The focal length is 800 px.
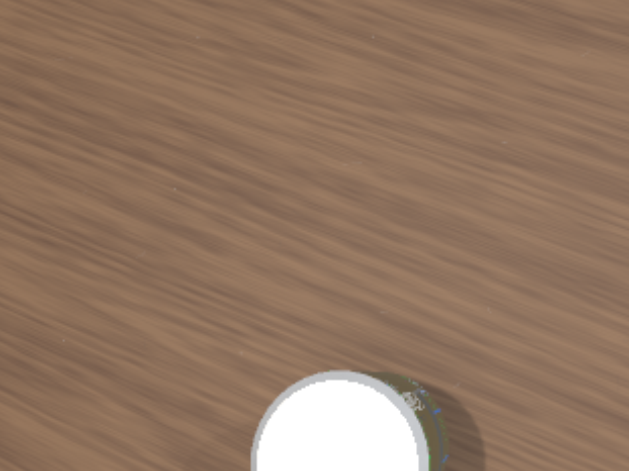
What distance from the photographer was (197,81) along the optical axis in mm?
487

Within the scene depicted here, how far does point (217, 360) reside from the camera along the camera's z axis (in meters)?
0.453

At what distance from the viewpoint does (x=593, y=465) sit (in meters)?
0.395

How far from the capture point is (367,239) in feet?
1.459

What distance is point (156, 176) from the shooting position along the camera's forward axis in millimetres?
482

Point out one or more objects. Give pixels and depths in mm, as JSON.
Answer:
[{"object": "can", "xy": [348, 459], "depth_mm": 318}]

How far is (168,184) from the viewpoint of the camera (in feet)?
1.573

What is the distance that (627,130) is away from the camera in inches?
16.52

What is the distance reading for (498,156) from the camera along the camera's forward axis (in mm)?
435
